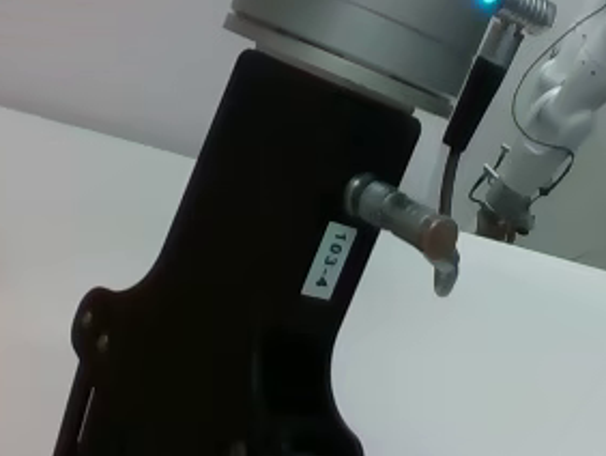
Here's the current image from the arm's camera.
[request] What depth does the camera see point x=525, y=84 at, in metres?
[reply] Maybe 2.005 m.
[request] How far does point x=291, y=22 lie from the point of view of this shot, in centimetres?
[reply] Roughly 27.4 cm.
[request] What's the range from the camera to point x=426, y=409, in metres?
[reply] Close to 0.534 m.
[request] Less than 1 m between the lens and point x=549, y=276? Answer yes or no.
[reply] Yes.
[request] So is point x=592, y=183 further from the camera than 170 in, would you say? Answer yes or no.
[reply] No.
